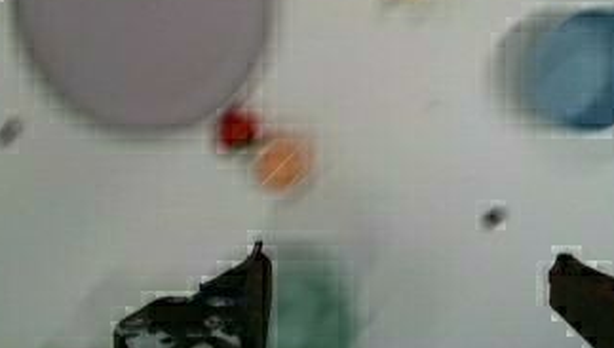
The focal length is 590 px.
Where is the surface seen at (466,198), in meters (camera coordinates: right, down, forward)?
(0.159, 0.024, 0.588)

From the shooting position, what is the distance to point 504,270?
1.920 ft

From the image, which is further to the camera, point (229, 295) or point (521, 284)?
point (521, 284)

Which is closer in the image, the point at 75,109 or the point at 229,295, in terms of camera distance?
the point at 229,295

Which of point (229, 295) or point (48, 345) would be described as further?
point (48, 345)

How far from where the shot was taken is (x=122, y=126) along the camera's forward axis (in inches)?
21.38

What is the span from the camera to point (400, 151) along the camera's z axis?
23.04 inches

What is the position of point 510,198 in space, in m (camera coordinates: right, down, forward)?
(0.203, 0.025, 0.592)

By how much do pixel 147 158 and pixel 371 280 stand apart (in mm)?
246

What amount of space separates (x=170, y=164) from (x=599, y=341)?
46.1 centimetres

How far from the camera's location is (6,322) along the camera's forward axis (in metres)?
0.540

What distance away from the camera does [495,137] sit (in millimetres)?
596

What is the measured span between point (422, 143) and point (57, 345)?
39.7 centimetres

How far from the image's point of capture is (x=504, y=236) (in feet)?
1.930

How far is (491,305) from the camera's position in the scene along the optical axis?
0.580m

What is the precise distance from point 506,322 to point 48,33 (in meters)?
0.504

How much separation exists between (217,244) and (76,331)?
15.1 cm

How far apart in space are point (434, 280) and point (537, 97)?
8.16 inches

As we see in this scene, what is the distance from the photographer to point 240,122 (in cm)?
57.0

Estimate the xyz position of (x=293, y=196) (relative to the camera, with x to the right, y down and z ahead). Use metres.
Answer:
(-0.013, 0.022, 0.572)

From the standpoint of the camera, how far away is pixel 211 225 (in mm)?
562
